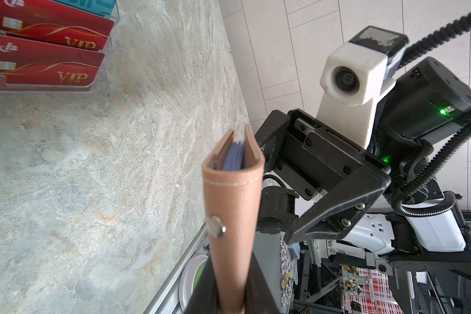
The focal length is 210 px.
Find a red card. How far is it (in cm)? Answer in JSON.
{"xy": [33, 18], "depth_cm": 17.1}
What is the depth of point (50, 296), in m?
0.20
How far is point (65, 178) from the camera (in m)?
0.23
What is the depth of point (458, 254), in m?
0.32
